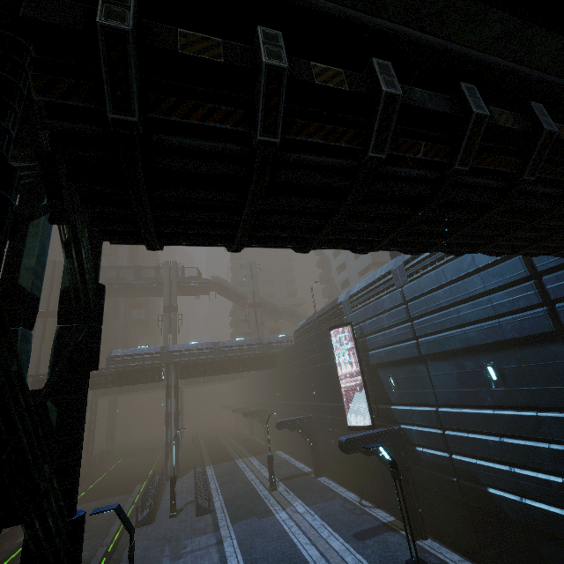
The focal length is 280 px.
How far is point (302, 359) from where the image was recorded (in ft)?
95.3

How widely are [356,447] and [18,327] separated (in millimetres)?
14892

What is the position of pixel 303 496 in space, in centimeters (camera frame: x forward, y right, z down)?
(2084, 160, 1586)

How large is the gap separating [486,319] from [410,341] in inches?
176

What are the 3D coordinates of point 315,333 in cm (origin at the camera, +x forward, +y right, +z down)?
(2561, 300, 468)

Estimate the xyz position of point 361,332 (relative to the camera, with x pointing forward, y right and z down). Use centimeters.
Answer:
(1869, 529, 336)

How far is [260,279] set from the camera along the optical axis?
68562mm

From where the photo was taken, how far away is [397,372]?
15.9 meters

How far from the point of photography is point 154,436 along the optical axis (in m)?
70.8

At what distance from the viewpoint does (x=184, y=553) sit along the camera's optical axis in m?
15.4

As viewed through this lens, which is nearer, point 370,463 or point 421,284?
point 421,284

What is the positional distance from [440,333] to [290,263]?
197 feet

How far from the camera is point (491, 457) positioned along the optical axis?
1075 centimetres

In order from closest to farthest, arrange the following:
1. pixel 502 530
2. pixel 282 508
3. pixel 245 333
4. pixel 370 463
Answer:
pixel 502 530
pixel 370 463
pixel 282 508
pixel 245 333

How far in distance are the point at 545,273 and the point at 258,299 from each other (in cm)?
4354

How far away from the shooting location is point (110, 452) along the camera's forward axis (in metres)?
51.2

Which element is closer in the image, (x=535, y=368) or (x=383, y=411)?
(x=535, y=368)

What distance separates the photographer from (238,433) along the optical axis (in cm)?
5709

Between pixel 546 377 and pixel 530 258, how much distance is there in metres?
3.95

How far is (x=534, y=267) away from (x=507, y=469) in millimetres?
7331

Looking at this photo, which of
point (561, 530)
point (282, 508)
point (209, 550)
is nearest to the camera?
point (561, 530)

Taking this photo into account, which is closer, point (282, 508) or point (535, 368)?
point (535, 368)

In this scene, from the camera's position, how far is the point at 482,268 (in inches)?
434
